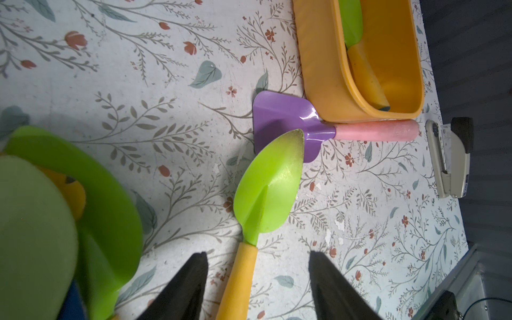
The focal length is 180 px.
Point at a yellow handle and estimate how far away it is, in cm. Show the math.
Position in the image: (233, 308)
Edge pixels: (228, 280), (251, 287)
Apparent size = √((251 − 228)² + (287 − 280)²) = 24 px
Actual size ≈ 1.9 cm
Distance = focal length × actual size ÷ apparent size = 180 × 1.9 ÷ 24 = 14.2 cm
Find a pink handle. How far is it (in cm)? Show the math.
Position in the image: (388, 130)
Edge pixels: (335, 133), (418, 129)
Apparent size = √((418 − 335)² + (133 − 129)²) = 83 px
Actual size ≈ 9.5 cm
Distance = focal length × actual size ÷ apparent size = 180 × 9.5 ÷ 83 = 20.6 cm
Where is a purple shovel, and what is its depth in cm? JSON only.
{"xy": [283, 114], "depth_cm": 19.3}
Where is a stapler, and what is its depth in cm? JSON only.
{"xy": [452, 176], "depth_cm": 35.1}
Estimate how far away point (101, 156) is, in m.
0.123
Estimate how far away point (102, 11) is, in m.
0.131
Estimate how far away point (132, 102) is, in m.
0.135
